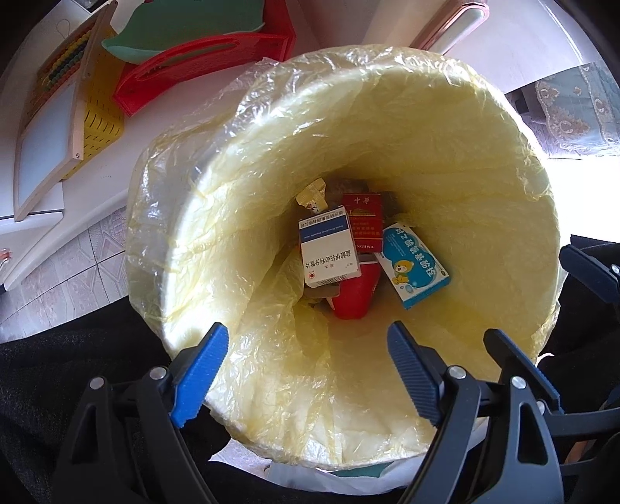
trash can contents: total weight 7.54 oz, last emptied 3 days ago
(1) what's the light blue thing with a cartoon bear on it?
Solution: a small cardboard packet
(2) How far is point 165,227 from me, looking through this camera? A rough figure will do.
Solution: around 78 mm
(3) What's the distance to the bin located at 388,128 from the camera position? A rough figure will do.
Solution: around 134 mm
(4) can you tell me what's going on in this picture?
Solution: a gripper is held over a trash can lined with a yellowish plastic bag, with a few small boxes and other bits of rubbish at the bottom.
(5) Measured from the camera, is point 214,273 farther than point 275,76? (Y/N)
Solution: Y
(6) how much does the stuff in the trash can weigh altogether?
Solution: the stuff in the trash can weighs 7.54 oz in total.
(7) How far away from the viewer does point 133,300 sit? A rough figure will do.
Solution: around 85 mm
